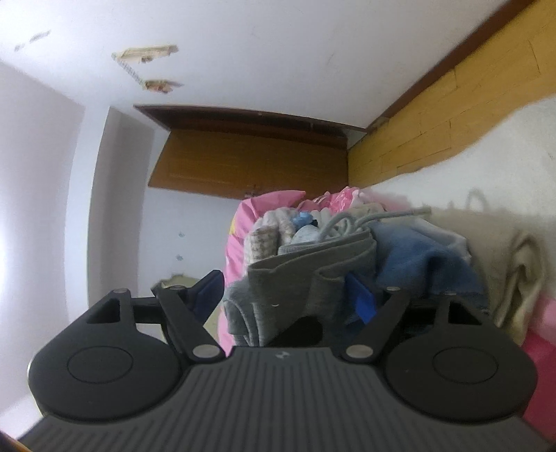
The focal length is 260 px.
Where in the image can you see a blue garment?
(417, 257)

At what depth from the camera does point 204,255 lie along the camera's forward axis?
107.44 inches

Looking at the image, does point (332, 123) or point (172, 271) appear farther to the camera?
point (172, 271)

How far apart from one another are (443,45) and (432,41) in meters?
0.052

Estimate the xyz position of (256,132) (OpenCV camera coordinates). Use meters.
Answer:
(-0.250, -0.828, 2.470)

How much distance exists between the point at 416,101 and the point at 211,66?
44.18 inches

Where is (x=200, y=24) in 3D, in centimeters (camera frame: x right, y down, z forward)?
(-33.4, -78.6, 81.1)

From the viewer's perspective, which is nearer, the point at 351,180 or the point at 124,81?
the point at 124,81

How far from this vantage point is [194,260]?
2736 millimetres

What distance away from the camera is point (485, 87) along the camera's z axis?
64.7cm

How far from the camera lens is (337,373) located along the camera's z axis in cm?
5.0

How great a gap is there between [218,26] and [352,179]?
179.3 cm

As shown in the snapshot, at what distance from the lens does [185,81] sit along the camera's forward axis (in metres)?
1.377

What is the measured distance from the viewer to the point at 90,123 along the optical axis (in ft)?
5.942

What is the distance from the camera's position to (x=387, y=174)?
158.1 cm

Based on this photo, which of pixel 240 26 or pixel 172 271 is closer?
pixel 240 26

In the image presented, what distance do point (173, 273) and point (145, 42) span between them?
2.416 m

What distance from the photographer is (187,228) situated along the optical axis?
2.713 metres
